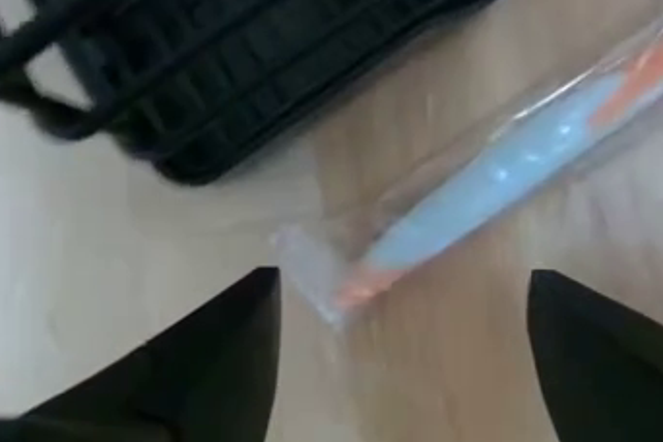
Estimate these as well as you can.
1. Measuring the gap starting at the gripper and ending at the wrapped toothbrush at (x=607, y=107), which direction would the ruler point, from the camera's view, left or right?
Right
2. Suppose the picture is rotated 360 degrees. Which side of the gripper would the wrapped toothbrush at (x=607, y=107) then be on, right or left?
Right
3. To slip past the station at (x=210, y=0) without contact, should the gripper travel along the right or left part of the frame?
Right
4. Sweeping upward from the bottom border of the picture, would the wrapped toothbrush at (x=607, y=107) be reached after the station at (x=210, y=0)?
No
